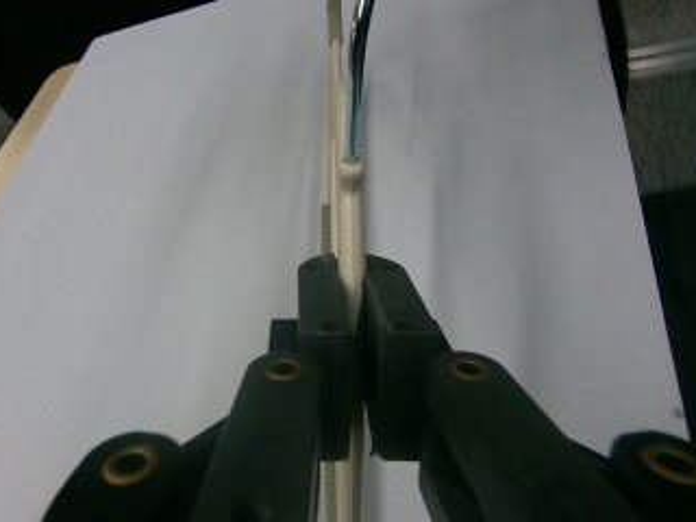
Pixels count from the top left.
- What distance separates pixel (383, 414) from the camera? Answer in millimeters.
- 81 mm
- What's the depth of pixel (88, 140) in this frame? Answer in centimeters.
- 42 cm
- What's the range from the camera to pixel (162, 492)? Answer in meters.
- 0.05 m
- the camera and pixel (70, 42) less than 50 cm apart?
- no
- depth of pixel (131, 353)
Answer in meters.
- 0.27 m
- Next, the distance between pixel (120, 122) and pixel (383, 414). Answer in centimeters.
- 43 cm
